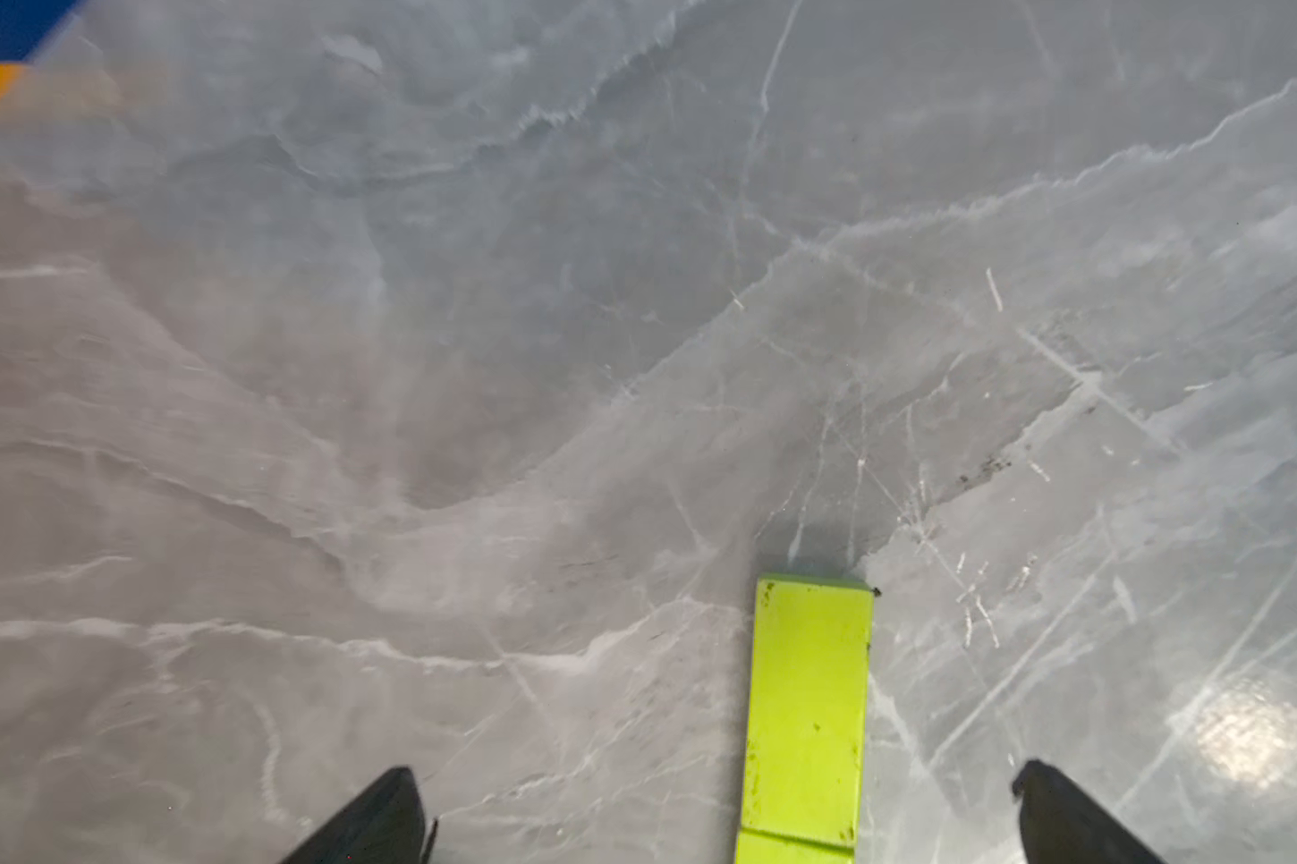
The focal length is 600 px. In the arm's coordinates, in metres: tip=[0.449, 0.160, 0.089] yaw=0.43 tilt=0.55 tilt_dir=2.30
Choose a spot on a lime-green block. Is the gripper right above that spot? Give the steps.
Lime-green block: pixel (814, 617)
Where the gripper would land: (768, 681)
Gap right in the picture ≈ 0.012 m
Gap up in the picture ≈ 0.017 m
Picture right, in the arm's axes = (cos(yaw), sin(yaw)) = (cos(0.43), sin(0.43)) = (0.909, 0.417)
Picture up, in the arm's axes = (-sin(yaw), cos(yaw)) = (-0.417, 0.909)
Move = gap right × picture right + gap up × picture up = 0.012 × (0.909, 0.417) + 0.017 × (-0.417, 0.909) = (0.004, 0.020) m
Target = tip + move = (0.449, 0.160) + (0.004, 0.020) = (0.453, 0.180) m
Length of the move = √(0.004² + 0.020²) = 0.02040 m
Lined up (within 0.02 m)? 0.02040 ≥ 0.02, so no
